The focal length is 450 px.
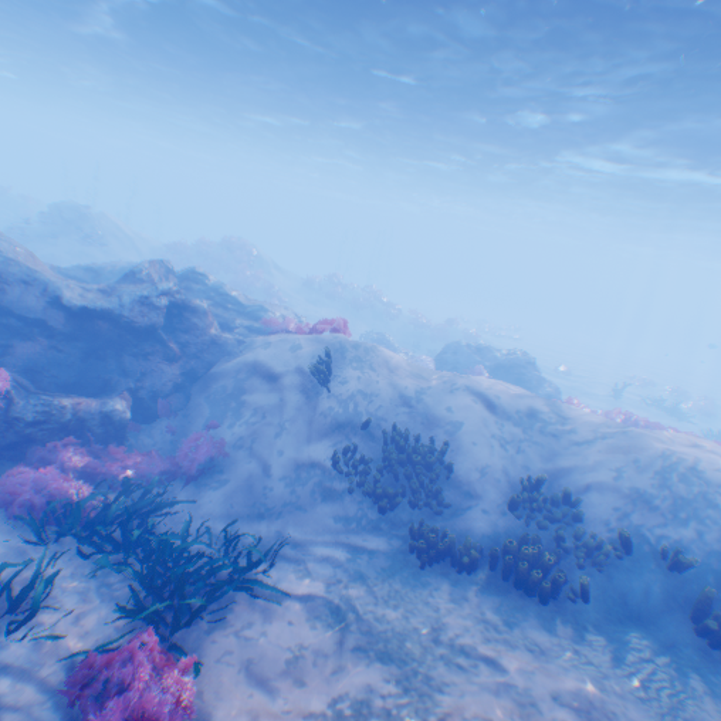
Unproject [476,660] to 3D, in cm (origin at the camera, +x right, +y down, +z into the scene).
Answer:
(162, 427, 640)

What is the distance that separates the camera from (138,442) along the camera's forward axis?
10.8 m

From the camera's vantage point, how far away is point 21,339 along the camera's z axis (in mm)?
10222

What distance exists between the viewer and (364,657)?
21.1 ft

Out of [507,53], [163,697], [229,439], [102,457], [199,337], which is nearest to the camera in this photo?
[163,697]

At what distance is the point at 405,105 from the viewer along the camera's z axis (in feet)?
75.6

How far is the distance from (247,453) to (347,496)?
262 cm

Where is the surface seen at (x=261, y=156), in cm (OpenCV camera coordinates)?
(-1127, -2279, 5135)

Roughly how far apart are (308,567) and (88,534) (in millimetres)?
3971

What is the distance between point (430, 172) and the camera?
39.7 m

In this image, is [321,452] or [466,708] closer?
[466,708]

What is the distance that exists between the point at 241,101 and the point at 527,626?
102ft

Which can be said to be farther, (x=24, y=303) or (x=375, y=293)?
(x=375, y=293)

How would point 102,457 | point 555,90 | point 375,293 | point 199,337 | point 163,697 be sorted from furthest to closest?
point 375,293 → point 555,90 → point 199,337 → point 102,457 → point 163,697

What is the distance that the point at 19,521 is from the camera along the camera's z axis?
24.9ft

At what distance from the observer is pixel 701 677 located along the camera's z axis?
662 cm

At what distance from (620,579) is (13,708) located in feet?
30.4

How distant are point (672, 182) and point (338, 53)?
2087cm

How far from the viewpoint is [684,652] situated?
23.0 ft

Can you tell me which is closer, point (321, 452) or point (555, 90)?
point (321, 452)

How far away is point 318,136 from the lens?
1360 inches

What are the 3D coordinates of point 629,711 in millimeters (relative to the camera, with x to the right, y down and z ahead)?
(3407, 4490, 5822)

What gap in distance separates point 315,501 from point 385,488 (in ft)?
5.18
